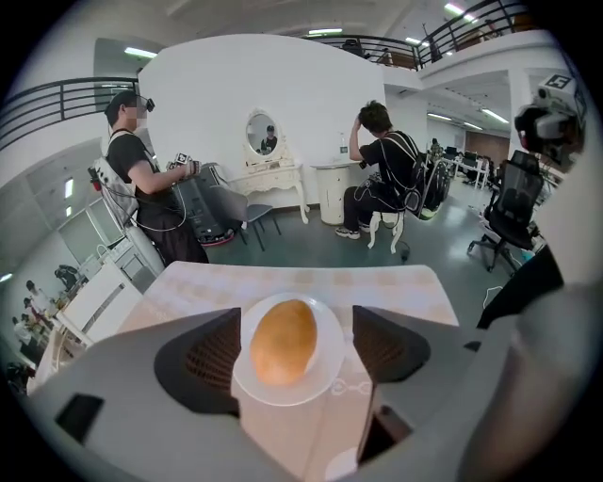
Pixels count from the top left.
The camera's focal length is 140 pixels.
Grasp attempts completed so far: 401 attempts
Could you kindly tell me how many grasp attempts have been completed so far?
401 attempts

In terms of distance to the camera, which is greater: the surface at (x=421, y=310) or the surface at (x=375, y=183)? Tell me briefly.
The surface at (x=375, y=183) is the farther one.

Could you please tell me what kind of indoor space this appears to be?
It appears to be a large, open workspace or lab with white walls and an upper level with railings.

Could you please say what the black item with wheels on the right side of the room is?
An office chair

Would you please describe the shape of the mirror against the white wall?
The mirror is oval.

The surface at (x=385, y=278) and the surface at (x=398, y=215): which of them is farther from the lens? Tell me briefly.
The surface at (x=398, y=215) sits farther back.

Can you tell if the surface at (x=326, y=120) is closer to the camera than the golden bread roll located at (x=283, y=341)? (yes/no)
No.

